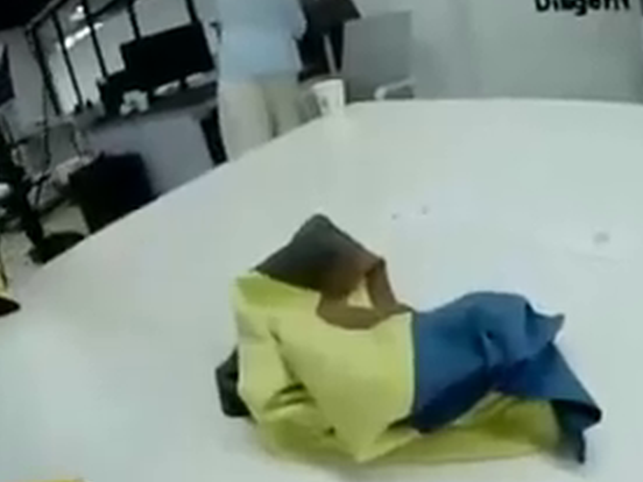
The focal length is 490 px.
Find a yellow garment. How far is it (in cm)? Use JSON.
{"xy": [324, 387], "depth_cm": 25.9}
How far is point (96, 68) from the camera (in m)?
5.297
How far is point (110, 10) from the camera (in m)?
4.738
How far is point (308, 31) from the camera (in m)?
2.537
